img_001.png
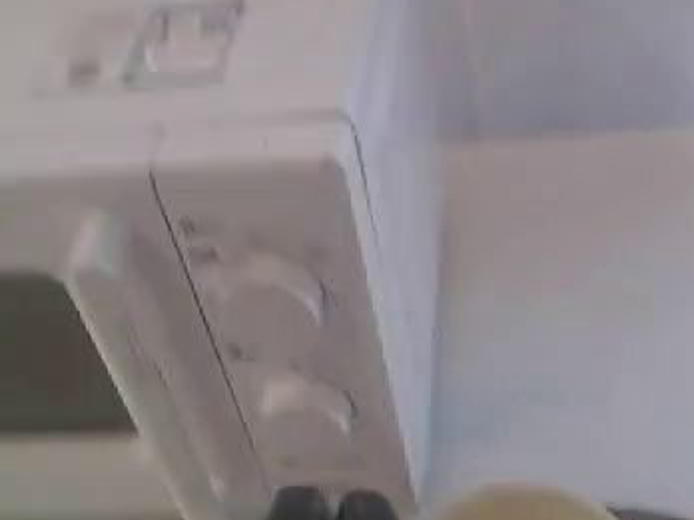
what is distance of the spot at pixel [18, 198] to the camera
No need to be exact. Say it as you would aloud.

four hundred nineteen millimetres

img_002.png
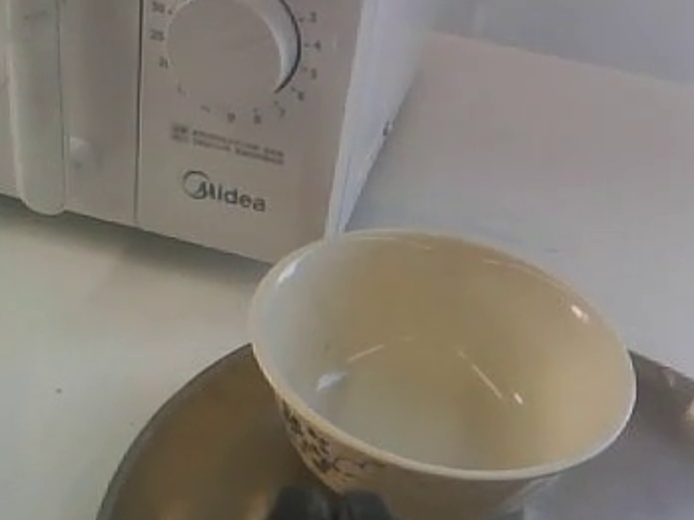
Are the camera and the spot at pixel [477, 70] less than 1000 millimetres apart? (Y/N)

Y

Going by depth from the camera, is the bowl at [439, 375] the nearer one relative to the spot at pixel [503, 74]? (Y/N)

Y

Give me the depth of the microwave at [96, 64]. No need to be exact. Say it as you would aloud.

three hundred eighty-one millimetres

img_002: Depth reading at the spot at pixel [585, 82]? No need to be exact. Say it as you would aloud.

six hundred ninety-six millimetres

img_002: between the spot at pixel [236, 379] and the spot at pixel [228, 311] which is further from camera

the spot at pixel [228, 311]

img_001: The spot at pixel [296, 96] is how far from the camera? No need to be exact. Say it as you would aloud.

four hundred fourteen millimetres

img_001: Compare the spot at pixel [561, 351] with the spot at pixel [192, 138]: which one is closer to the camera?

the spot at pixel [192, 138]

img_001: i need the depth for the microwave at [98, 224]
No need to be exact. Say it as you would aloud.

four hundred fourteen millimetres

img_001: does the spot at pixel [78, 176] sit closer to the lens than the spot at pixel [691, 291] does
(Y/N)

Y

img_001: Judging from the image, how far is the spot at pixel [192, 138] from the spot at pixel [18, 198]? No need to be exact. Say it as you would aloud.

eighty-one millimetres

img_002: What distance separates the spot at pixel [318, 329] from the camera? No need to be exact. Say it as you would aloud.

three hundred seventy-three millimetres

